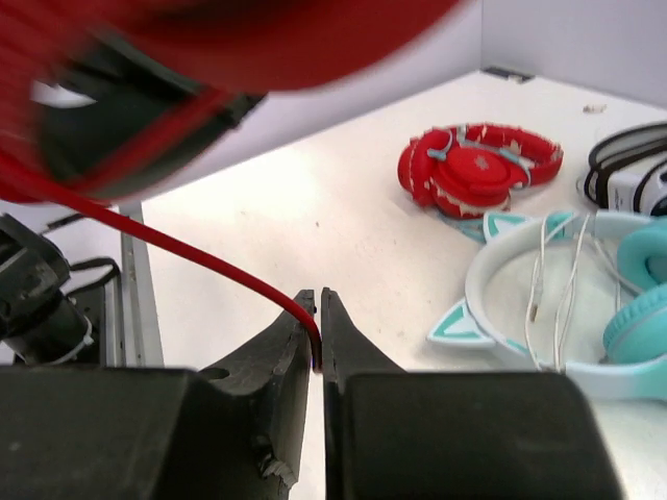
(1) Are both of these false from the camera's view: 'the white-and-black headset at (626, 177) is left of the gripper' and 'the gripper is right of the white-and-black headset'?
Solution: Yes.
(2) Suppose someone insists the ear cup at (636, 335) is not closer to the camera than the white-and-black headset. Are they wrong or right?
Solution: Wrong.
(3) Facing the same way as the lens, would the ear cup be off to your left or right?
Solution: Right.
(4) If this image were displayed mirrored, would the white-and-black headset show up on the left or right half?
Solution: Left.
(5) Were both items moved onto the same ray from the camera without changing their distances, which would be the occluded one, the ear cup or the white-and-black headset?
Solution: The white-and-black headset.
